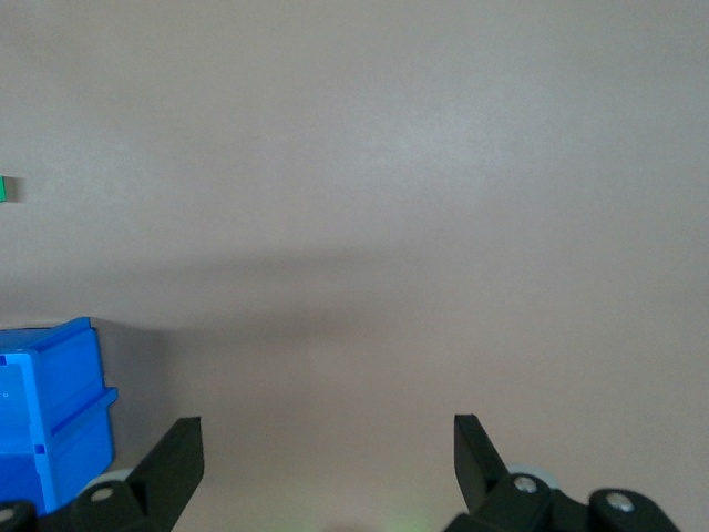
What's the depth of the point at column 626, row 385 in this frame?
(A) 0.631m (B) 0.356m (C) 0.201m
(A) 0.631m

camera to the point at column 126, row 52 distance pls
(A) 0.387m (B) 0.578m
(B) 0.578m

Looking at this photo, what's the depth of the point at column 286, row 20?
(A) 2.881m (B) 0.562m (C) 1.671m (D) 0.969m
(B) 0.562m

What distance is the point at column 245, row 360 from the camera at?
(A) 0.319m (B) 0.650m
(B) 0.650m

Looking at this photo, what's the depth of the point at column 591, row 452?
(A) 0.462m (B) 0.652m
(B) 0.652m

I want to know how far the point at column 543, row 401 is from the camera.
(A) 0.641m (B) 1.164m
(A) 0.641m

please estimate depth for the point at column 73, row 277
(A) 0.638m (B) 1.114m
(A) 0.638m

